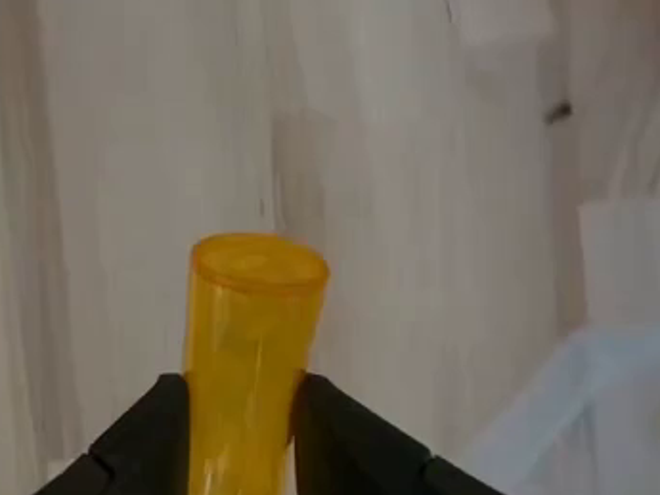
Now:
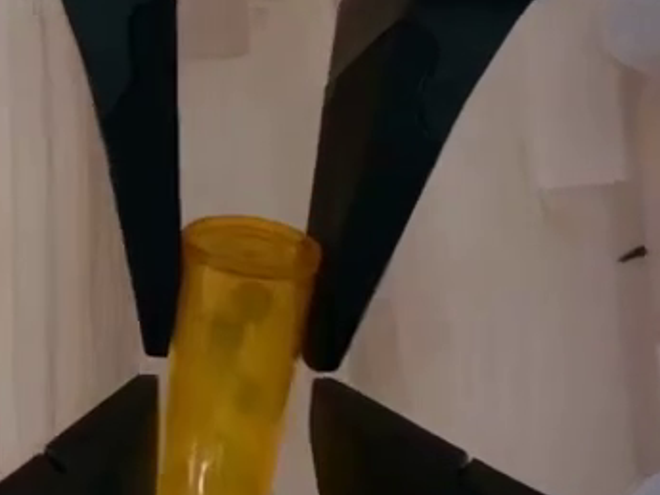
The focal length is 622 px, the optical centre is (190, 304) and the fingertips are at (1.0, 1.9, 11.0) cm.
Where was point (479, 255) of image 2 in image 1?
[406, 122]
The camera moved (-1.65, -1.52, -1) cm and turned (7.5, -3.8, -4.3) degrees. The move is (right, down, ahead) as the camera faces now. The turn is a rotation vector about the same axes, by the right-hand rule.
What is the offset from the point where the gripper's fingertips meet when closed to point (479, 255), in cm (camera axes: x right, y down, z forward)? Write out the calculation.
Match in image 1: (406, 122)
Lens distortion: small
With the camera's turn undone = (406, 122) rotated by (-7.5, 3.8, 4.3) degrees = (457, 222)
Disparity in y = 222 - 255 = -33 px
Pixels from centre = 222 - 304 = -82 px
Depth = (focal length · move down - pixels from centre · move ahead) / disparity = (622 · (-1.52) - (-82) · (-1)) / (-33) = (-945.44 - 82) / (-33) = -1027.44 / (-33) = 31.1 cm
Right of the camera = (x - centre x) · depth / focal length = (479 - 190) · 31.1 / 622 = 14.4 cm
Down from the camera = (y - centre y) · depth / focal length = (255 - 304) · 31.1 / 622 = -2.5 cm
From the fingertips = (right, down, depth) - fingertips = (14.4, -2.5, 31.1) - (1.0, 1.9, 11.0) = (13.4, -4.4, 20.1) cm
Is that point where the fingertips would close? no
